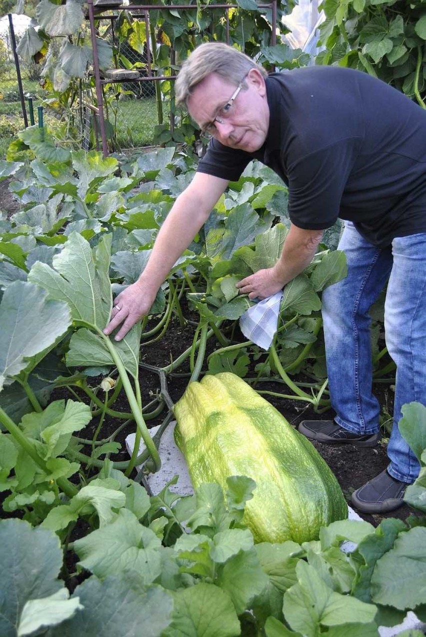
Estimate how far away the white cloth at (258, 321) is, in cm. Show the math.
Opposite edges: (276, 294), (267, 350)
True size ~ 19.5 cm
Size in the image = sqrt((276 - 267)**2 + (350 - 294)**2) = 57 px
Focal length ~ 610 px
Depth = focal length * true size / size in the image = 610 * 19.5 / 57 = 208.7 cm
